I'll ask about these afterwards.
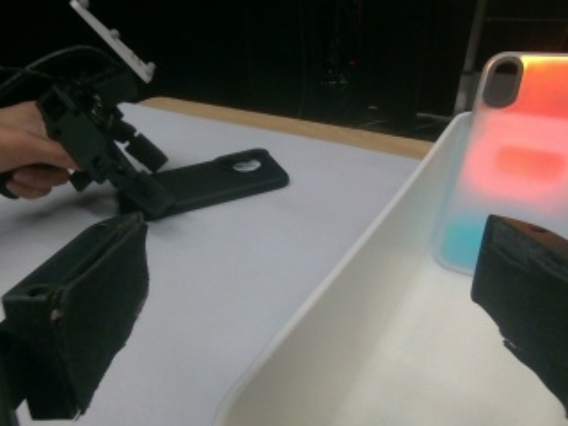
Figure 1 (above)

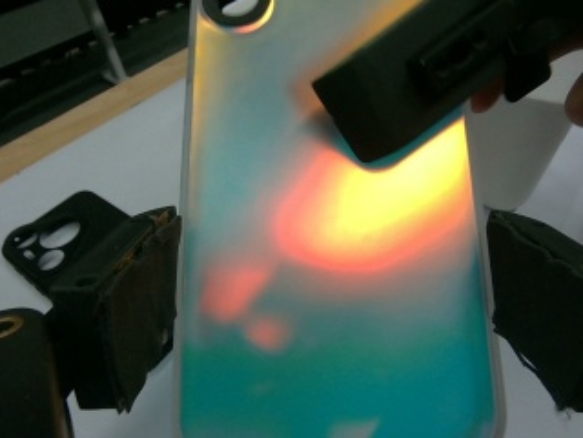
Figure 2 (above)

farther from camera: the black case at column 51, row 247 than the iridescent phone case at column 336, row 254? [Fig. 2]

yes

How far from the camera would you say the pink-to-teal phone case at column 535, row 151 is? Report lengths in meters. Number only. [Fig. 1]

0.248

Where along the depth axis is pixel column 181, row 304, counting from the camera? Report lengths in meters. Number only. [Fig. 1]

0.262

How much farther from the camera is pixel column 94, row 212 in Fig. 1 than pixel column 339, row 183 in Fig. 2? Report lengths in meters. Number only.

0.279

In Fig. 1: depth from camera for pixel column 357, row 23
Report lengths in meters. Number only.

1.830

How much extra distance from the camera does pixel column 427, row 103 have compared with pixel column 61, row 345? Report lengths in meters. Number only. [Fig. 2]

0.021

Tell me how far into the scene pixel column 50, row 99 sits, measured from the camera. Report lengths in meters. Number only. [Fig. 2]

1.710

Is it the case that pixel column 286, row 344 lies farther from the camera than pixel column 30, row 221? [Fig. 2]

no

